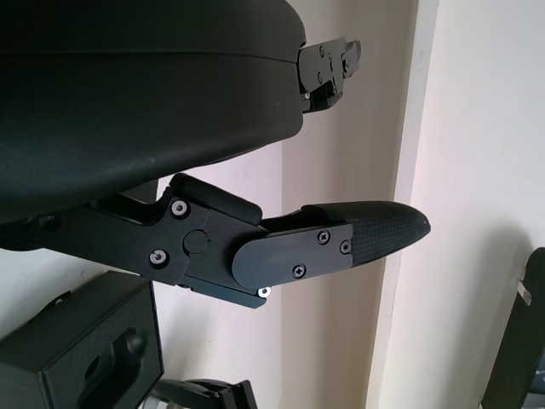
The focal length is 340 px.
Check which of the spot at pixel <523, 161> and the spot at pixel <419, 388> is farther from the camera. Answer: the spot at pixel <419, 388>
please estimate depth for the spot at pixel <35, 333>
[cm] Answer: approx. 13.9 centimeters
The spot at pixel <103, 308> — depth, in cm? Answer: approx. 15.5 centimeters
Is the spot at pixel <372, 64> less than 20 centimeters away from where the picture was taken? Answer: nope
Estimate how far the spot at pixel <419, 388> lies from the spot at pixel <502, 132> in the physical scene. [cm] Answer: approx. 50.0 centimeters
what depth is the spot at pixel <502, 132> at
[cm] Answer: approx. 44.6 centimeters
